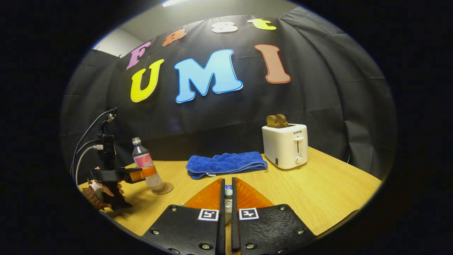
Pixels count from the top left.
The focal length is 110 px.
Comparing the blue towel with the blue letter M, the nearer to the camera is the blue towel.
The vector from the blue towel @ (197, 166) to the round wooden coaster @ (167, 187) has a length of 0.16 m.
